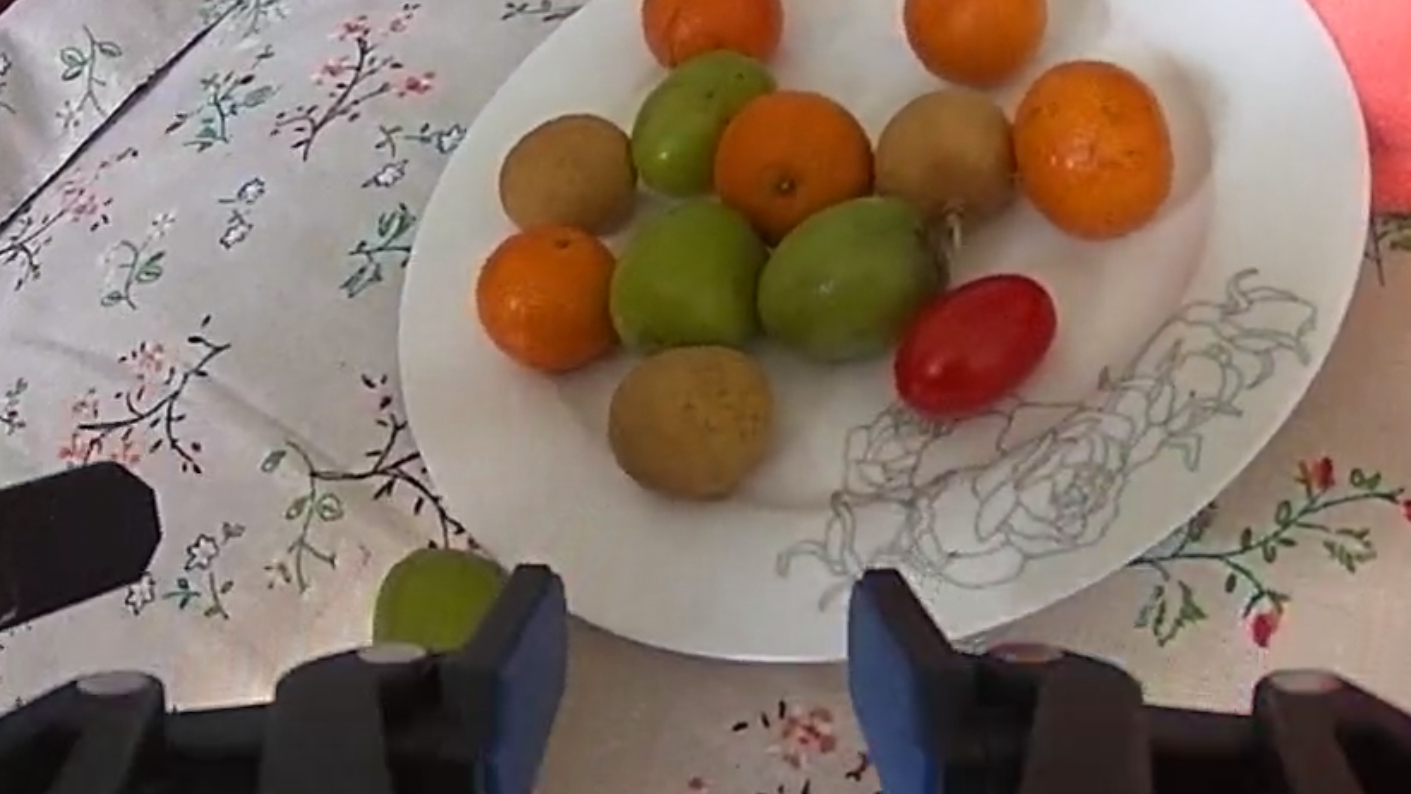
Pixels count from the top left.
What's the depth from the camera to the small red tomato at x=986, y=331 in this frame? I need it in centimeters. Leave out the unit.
21.6

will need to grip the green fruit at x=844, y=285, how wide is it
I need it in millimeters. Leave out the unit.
34

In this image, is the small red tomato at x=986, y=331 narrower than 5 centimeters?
yes

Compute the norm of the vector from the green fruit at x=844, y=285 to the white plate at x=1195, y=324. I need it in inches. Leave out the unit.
2.5

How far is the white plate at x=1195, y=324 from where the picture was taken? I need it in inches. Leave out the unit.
8.4

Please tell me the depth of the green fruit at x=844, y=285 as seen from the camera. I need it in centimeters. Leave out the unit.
22.8

